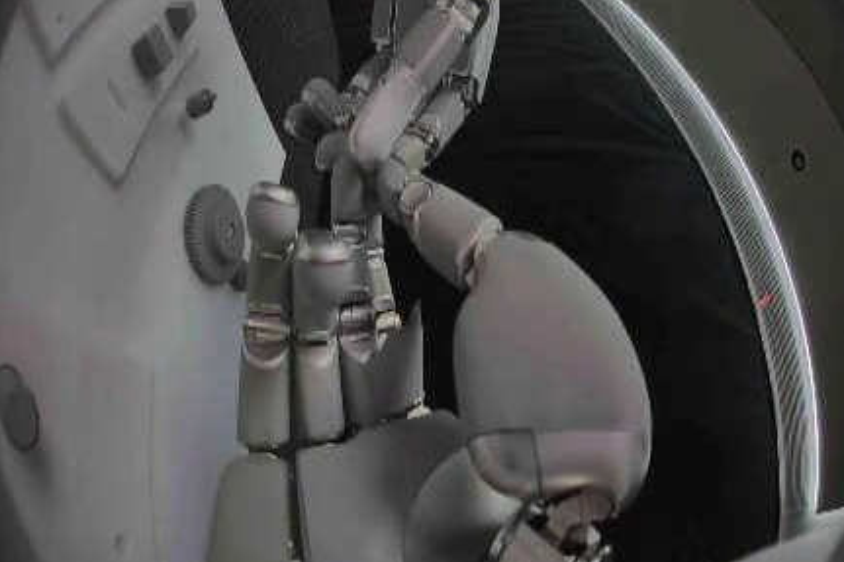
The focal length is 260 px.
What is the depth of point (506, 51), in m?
1.197
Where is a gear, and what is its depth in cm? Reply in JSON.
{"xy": [212, 228], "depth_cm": 14.9}
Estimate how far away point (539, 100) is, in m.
1.014
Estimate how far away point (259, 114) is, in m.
0.231
